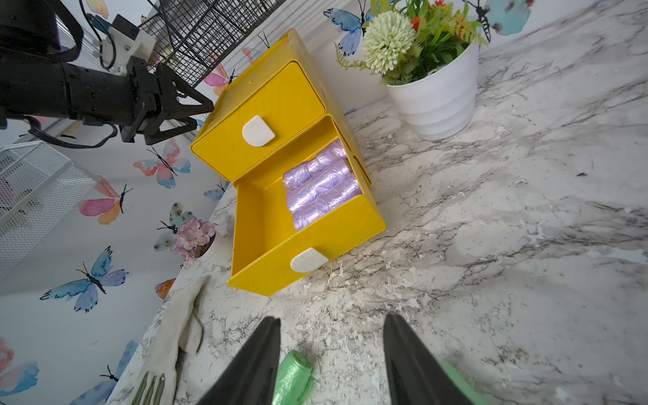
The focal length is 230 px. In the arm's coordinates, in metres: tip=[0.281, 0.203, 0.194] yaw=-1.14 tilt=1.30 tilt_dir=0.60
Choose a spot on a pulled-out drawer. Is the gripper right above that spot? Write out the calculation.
Pulled-out drawer: at (260, 217)
Going straight down, the gripper lands at: (436, 394)
Gap right in the image ≈ -0.187 m
Gap up in the image ≈ 0.214 m
Image right, in the arm's axes = (cos(yaw), sin(yaw)) = (cos(-1.14), sin(-1.14)) = (0.418, -0.909)
Image up, in the arm's axes = (-sin(yaw), cos(yaw)) = (0.909, 0.418)
Move = gap right · image right + gap up · image up = -0.187 · (0.418, -0.909) + 0.214 · (0.909, 0.418) = (0.116, 0.259) m
New position = tip + move = (0.281, 0.203) + (0.116, 0.259) = (0.397, 0.462) m
Distance to move = √(0.116² + 0.259²) = 0.284 m
Lined up (within 0.02 m)? 0.284 ≥ 0.02, so no
